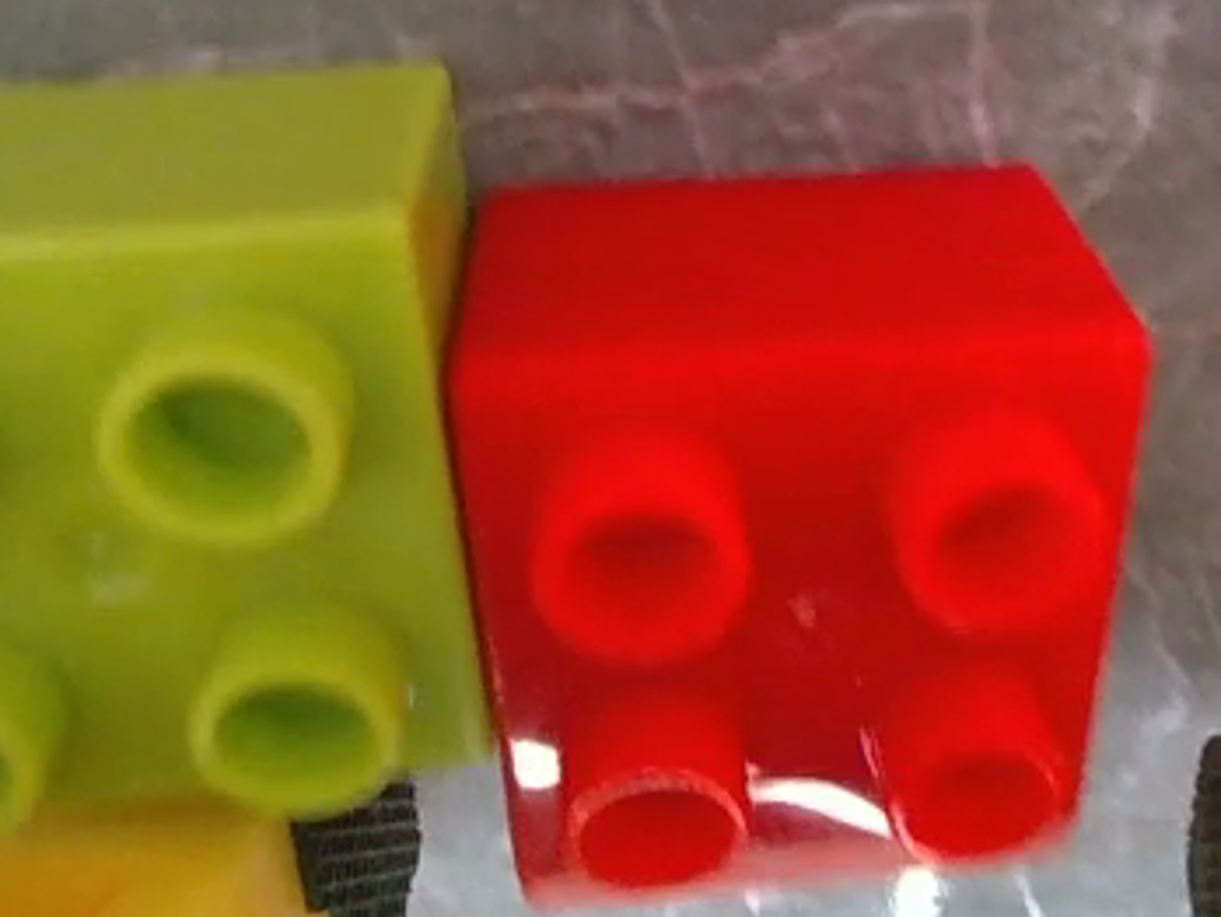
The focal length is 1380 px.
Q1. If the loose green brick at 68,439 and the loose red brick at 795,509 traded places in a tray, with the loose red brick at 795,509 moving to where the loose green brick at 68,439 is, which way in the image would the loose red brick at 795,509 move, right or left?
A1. left

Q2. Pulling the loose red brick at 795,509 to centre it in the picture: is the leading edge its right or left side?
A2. left

